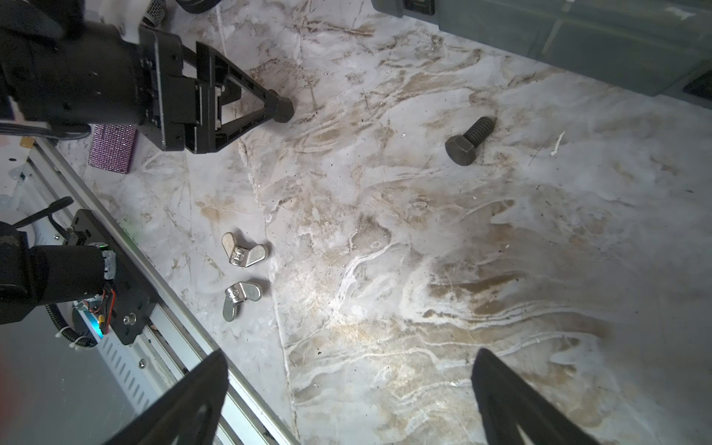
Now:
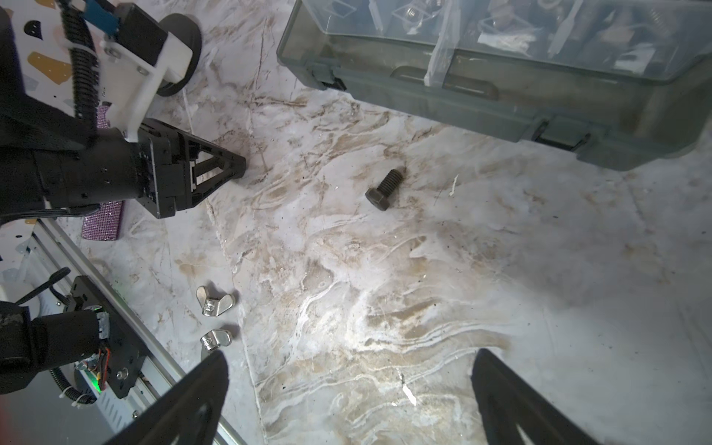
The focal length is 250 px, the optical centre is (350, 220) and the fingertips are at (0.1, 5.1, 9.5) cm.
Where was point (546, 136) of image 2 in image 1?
out of view
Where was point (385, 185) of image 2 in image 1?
[474, 134]
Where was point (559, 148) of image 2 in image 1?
[707, 108]
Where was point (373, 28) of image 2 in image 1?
out of view
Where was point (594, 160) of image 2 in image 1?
out of view
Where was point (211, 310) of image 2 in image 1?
[240, 260]
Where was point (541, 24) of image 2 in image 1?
out of view
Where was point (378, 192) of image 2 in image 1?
[467, 140]
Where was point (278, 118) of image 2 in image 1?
[336, 48]
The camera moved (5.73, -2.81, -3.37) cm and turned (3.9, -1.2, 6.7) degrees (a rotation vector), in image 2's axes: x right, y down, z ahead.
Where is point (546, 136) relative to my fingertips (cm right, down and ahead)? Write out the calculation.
In image 1: out of view, so can't triangulate
Estimated depth ~ 16.3 cm
Right of the camera ~ 12.8 cm
Down from the camera ~ -5.2 cm
Offset = (right, down, depth) - fingertips = (12.8, -5.2, 16.3) - (0.1, 5.1, 9.5) = (12.7, -10.3, 6.8) cm
Between the fingers? no
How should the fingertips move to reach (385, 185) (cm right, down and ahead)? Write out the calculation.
In image 1: (474, 134)
Lens distortion: small
Corrected for the turn = (474, 134) rotated by (-3.9, 1.2, -6.7) degrees = (468, 138)
Shift in x = 468 - 385 = 83 px
Pixels from centre = 468 - 350 = 118 px
Depth = (focal length * move right - pixels from centre * move ahead) / shift = (250 * 5.73 - 118 * (-3.37)) / 83 = (1432.5 - (-397.66)) / 83 = 1830.16 / 83 = 22.1 cm
Right of the camera ~ 3.1 cm
Down from the camera ~ -2.9 cm
Offset = (right, down, depth) - fingertips = (3.1, -2.9, 22.1) - (0.1, 5.1, 9.5) = (3.0, -8.0, 12.6) cm
Between the fingers? no
